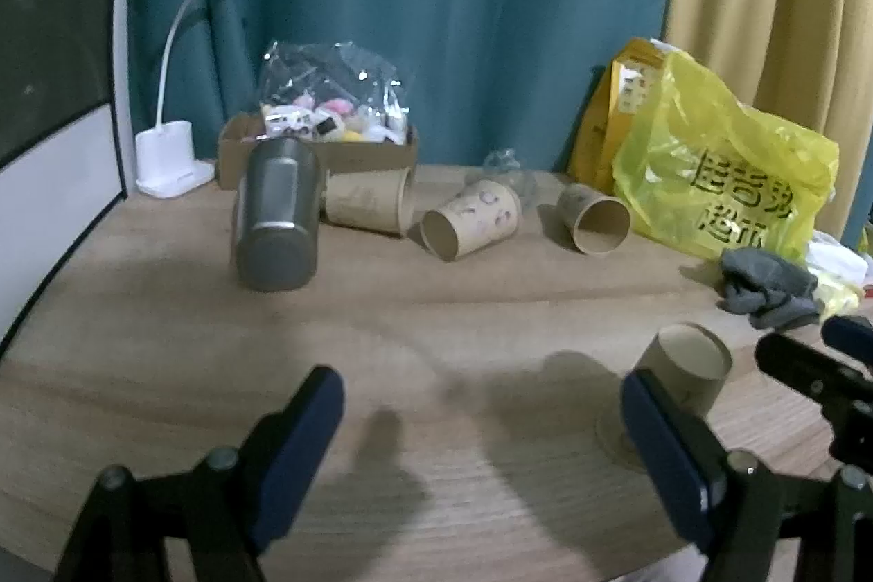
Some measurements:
**Question:** If the paper cup at <486, 214> were laid flat and centered on top of the yellow plastic bag at <709, 173>, would it overhang the edges?
**Answer:** no

**Question:** Poking the yellow plastic bag at <709, 173> so it moves toward the image's vertical centre line: left or right side?
**Answer:** right

**Question:** Seen through the front of a slide of this image, which side holds the grey cloth at <763, 286>, left or right?
**Answer:** right

**Question:** If a claw at its widest opening fit the paper cup at <486, 214> with no room to spare, could it pick up the yellow plastic bag at <709, 173>?
**Answer:** no

